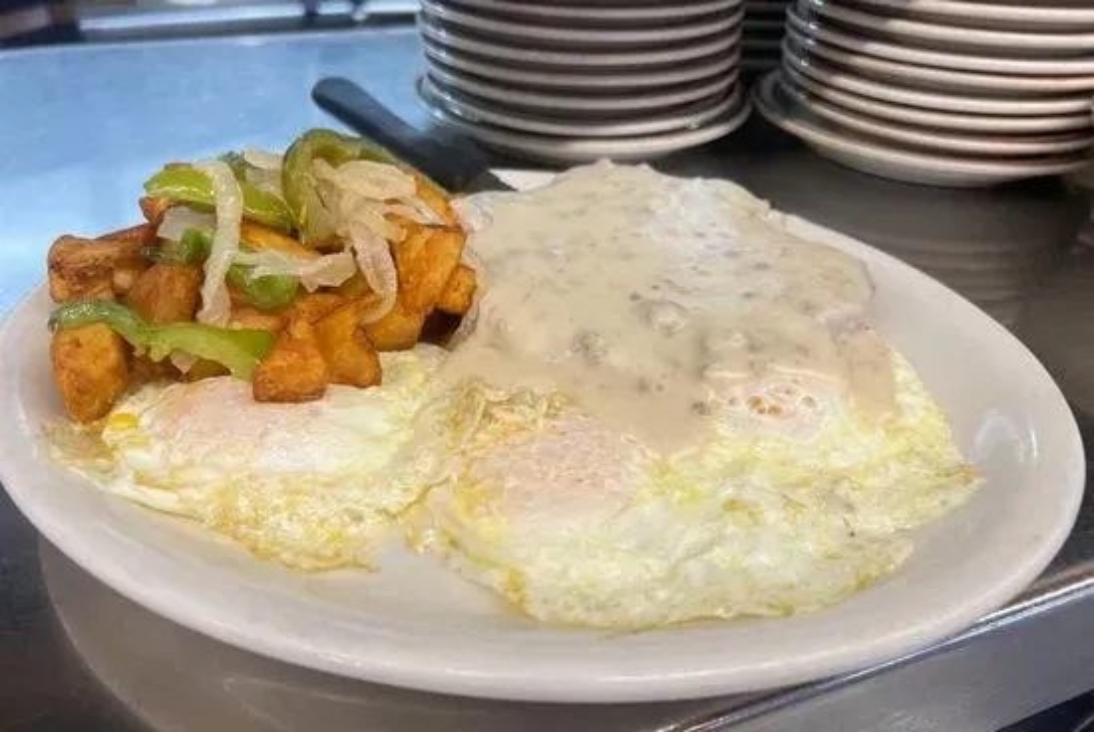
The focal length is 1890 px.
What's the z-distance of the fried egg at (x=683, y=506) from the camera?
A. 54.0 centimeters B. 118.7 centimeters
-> A. 54.0 centimeters
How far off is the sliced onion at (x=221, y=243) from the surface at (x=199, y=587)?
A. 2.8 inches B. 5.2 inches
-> B. 5.2 inches
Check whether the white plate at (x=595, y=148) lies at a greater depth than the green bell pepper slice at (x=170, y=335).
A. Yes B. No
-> A. Yes
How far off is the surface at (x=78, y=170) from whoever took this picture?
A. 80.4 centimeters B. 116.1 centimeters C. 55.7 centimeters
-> A. 80.4 centimeters
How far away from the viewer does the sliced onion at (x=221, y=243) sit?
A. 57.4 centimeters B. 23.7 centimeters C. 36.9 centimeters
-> A. 57.4 centimeters
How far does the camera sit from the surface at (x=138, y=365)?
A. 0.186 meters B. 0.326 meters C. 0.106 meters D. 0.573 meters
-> D. 0.573 meters
